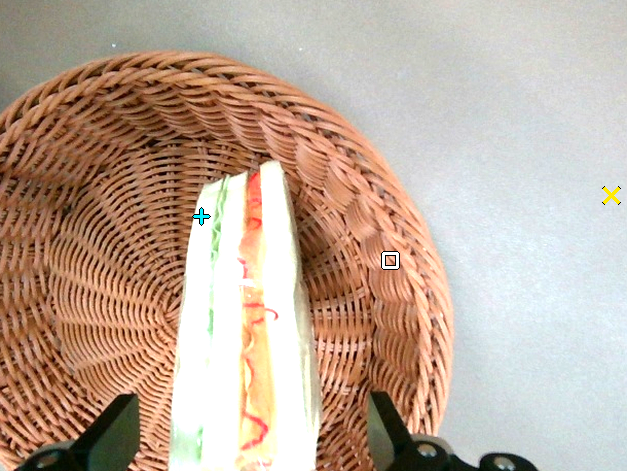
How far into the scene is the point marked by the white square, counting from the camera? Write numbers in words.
twenty centimetres
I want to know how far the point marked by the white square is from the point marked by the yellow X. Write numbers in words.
thirteen centimetres
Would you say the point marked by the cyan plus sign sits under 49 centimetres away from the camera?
yes
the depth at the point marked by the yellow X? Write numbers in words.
twenty-two centimetres
